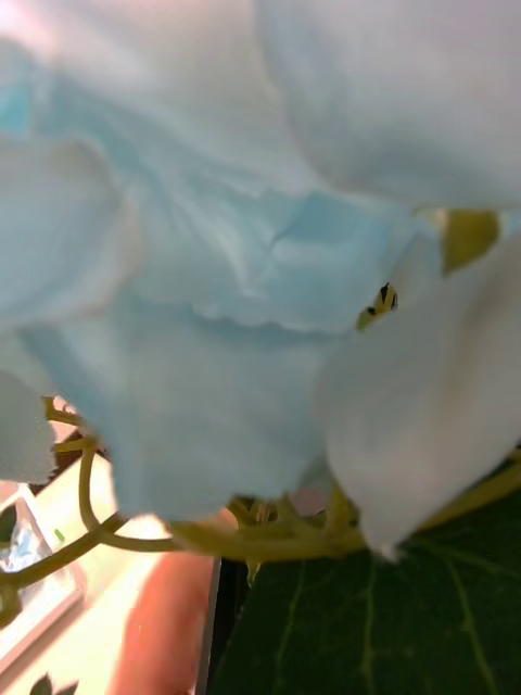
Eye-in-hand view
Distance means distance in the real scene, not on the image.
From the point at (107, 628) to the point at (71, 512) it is 352 millimetres.
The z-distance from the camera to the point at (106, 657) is 593 millimetres.
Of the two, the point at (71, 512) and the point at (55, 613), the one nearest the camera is the point at (55, 613).
